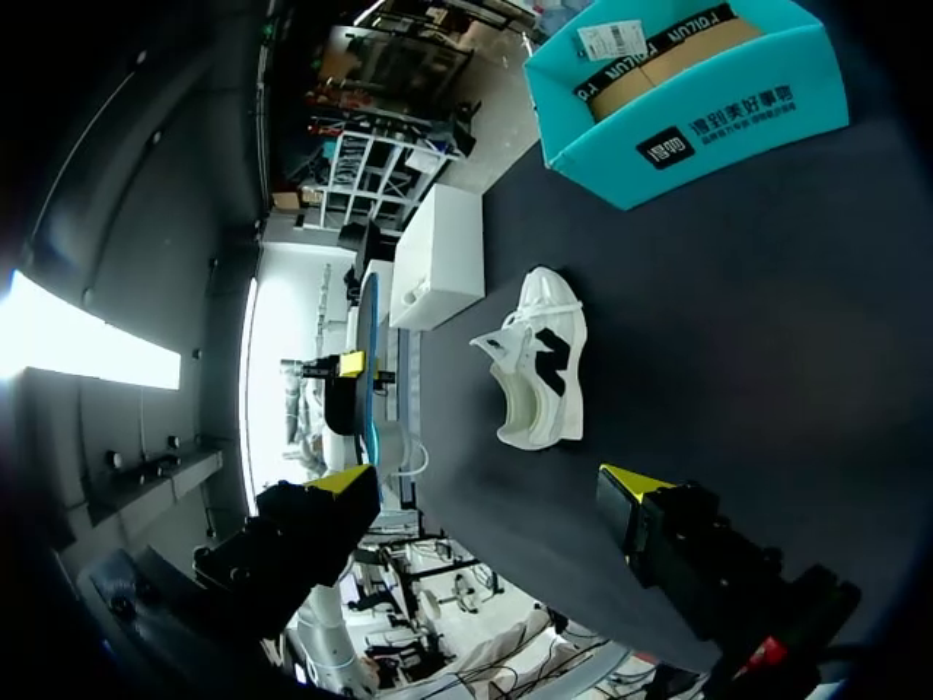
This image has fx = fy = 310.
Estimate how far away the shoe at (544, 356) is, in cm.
46.7
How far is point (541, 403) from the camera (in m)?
0.411
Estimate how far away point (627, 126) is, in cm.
21.8
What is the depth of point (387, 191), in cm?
386.3
